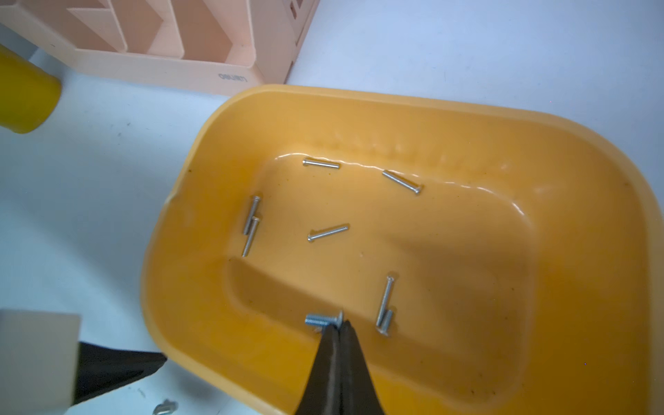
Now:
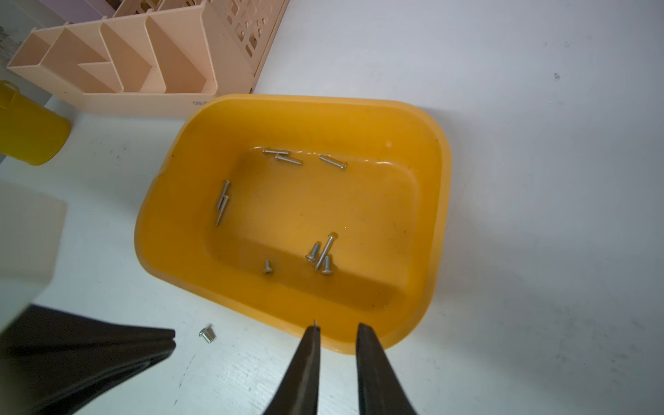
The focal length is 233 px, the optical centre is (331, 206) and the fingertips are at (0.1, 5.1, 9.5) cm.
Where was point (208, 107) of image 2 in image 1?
[240, 99]
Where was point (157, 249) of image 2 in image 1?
[168, 299]
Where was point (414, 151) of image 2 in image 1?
[549, 183]
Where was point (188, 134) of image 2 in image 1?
[210, 137]
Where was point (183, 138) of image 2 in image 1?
[203, 144]
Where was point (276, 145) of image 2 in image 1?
[322, 153]
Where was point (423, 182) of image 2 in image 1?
[549, 228]
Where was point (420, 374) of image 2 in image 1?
out of view
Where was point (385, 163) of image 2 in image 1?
[477, 189]
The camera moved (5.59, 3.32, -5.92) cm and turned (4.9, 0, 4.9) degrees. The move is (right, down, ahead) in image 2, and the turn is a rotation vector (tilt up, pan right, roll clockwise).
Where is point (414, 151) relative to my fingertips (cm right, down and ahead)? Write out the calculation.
Match in image 1: (549, 183)
Lens distortion: small
With the camera's turn undone = (549, 183) rotated by (-4.9, 0, -4.9) degrees = (545, 185)
Disparity in x = 545 - 414 = 131 px
Pixels from centre = 545 - 331 = 214 px
Depth = (focal length * move right - pixels from centre * move ahead) / disparity = (233 * 5.59 - 214 * (-5.92)) / 131 = (1302.47 - (-1266.88)) / 131 = 2569.35 / 131 = 19.6 cm
Right of the camera: about 7.0 cm
Down from the camera: about -4.3 cm
Offset = (right, down, depth) - fingertips = (7.0, -4.3, 19.6) - (0.1, 5.1, 9.5) = (6.9, -9.4, 10.1) cm
If I closed now, would that point be between the fingertips? no
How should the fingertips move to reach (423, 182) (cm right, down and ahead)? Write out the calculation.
Match in image 1: (549, 228)
Lens distortion: small
With the camera's turn undone = (549, 228) rotated by (-4.9, 0, -4.9) degrees = (553, 229)
Disparity in x = 553 - 423 = 130 px
Pixels from centre = 553 - 331 = 222 px
Depth = (focal length * move right - pixels from centre * move ahead) / disparity = (233 * 5.59 - 222 * (-5.92)) / 130 = (1302.47 - (-1314.24)) / 130 = 2616.71 / 130 = 20.1 cm
Right of the camera: about 7.9 cm
Down from the camera: about -1.9 cm
Offset = (right, down, depth) - fingertips = (7.9, -1.9, 20.1) - (0.1, 5.1, 9.5) = (7.8, -7.0, 10.6) cm
If I closed now, would that point be between the fingertips? no
